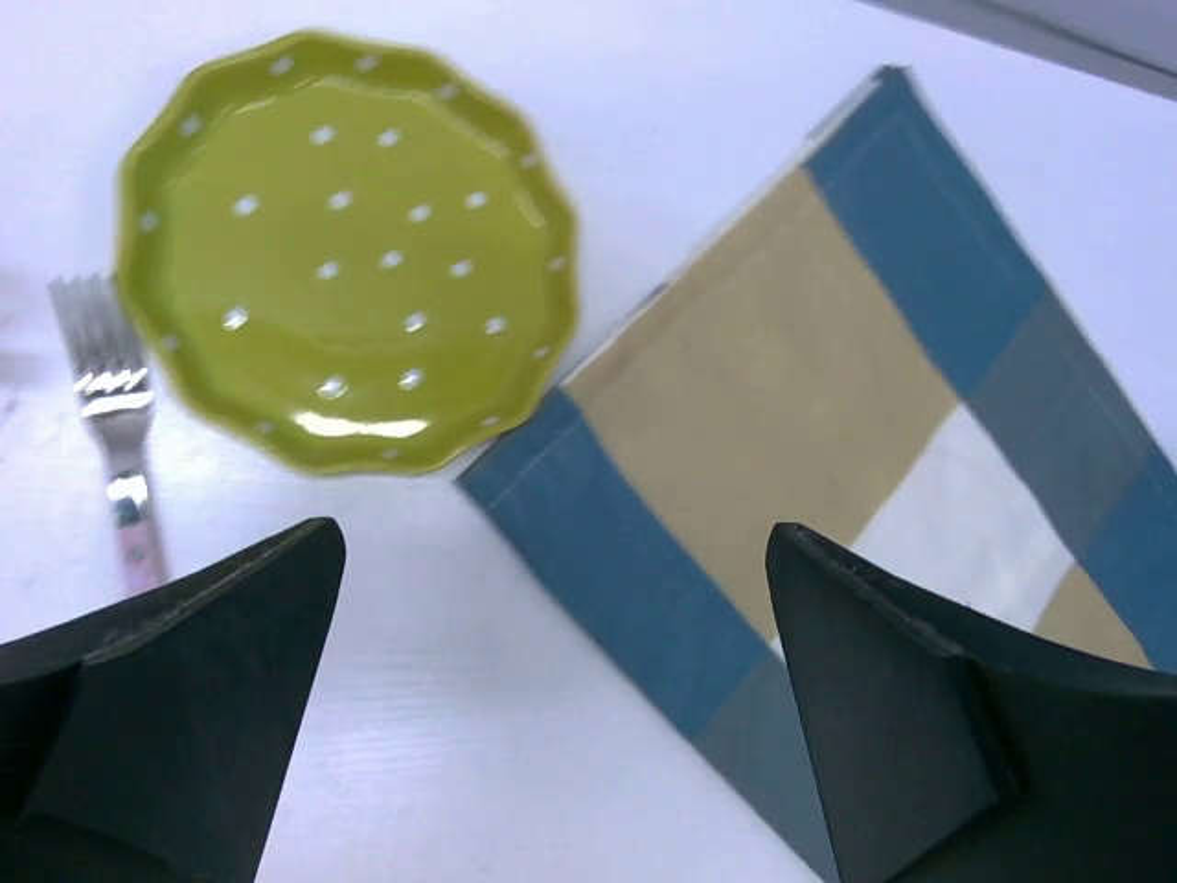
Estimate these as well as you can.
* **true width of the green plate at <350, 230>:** 19.1 cm
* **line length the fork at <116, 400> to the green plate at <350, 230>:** 12.0 cm
